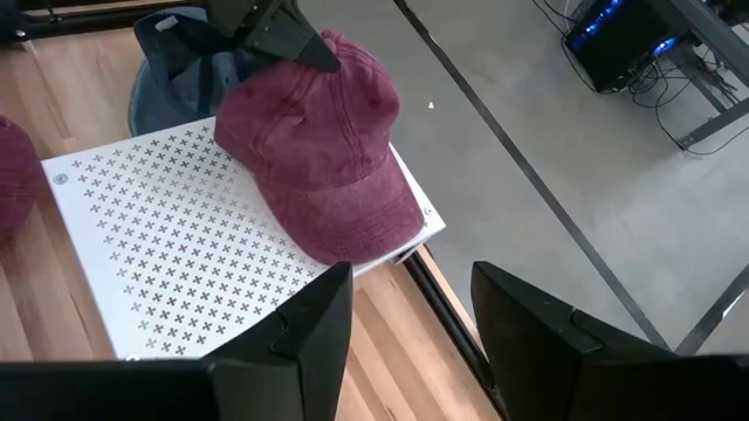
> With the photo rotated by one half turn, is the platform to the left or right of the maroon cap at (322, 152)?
right
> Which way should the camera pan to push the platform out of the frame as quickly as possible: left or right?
right
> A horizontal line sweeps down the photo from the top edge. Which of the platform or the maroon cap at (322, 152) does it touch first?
the maroon cap
